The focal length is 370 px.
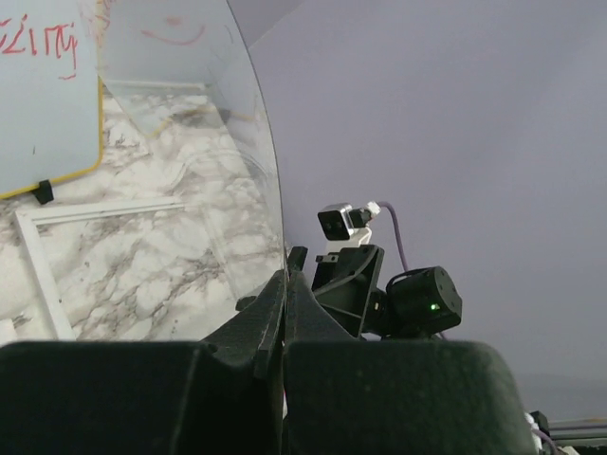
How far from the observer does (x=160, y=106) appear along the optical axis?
789mm

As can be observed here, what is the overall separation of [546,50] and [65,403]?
78.9 centimetres

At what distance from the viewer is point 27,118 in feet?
1.50

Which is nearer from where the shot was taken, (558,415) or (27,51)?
(27,51)

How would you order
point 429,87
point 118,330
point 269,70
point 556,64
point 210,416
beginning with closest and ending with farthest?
point 210,416, point 118,330, point 556,64, point 429,87, point 269,70

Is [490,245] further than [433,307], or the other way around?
[490,245]

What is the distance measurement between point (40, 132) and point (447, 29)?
680mm

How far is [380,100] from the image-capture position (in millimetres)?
767

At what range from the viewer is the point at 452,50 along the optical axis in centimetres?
68.1

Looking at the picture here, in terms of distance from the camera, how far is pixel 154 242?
0.65 metres

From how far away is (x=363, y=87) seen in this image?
776 mm

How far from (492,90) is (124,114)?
0.69 m

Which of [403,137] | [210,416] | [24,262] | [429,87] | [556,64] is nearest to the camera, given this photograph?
[210,416]

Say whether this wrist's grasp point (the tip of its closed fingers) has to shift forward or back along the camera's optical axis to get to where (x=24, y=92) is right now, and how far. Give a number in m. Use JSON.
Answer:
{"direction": "forward", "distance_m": 0.288}

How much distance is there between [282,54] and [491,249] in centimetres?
62.1

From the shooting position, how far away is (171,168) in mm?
740

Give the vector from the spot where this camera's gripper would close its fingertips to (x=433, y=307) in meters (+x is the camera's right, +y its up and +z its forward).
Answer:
(0.149, -0.065, 0.264)

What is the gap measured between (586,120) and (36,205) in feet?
2.87

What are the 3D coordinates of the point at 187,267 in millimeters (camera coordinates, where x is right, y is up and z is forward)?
(-219, -65, 682)

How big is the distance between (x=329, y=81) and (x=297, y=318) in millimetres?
797

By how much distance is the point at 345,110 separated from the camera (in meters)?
0.81

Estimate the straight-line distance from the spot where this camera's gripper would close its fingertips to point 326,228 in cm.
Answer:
32.2

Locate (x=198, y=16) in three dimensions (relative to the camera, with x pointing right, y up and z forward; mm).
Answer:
(-194, 387, 660)

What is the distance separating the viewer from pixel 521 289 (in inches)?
28.96

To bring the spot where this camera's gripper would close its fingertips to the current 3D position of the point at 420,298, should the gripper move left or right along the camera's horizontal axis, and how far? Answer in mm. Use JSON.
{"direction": "right", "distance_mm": 135}

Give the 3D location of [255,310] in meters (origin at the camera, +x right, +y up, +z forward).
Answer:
(-0.014, -0.021, 0.100)

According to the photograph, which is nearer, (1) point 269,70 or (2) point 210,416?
(2) point 210,416
